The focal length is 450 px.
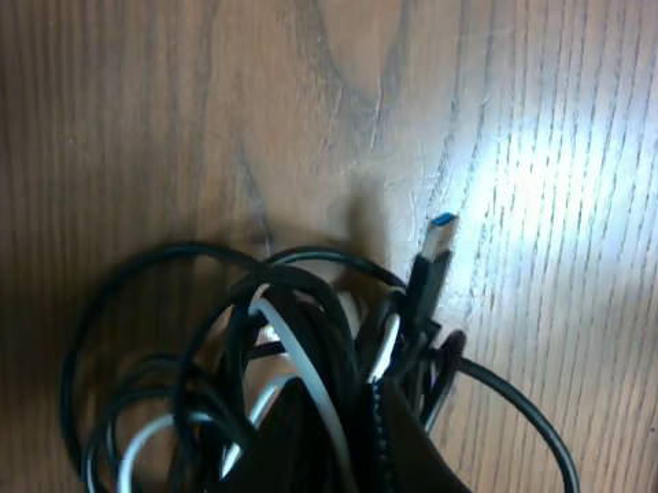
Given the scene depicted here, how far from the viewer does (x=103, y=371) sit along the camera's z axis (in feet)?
0.550

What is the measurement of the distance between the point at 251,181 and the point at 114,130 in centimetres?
4.9

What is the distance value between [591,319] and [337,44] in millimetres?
155

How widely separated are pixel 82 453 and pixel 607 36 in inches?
10.11

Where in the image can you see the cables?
[232,356]

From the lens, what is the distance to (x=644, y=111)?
176 mm

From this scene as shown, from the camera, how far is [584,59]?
16.9 centimetres

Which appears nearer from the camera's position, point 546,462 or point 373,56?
point 373,56

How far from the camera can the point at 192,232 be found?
16.3cm

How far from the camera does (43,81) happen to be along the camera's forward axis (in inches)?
5.87

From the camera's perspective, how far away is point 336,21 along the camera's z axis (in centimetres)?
15.6

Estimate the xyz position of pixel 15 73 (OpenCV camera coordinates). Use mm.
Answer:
(-102, -57, 148)

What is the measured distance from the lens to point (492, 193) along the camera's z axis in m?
0.174

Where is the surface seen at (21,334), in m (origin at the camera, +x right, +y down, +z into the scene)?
(-0.110, 0.032, 0.162)

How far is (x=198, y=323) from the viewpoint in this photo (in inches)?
6.62

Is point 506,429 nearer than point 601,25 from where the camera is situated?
No

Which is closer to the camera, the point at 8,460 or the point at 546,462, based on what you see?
the point at 8,460

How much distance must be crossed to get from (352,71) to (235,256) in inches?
3.11
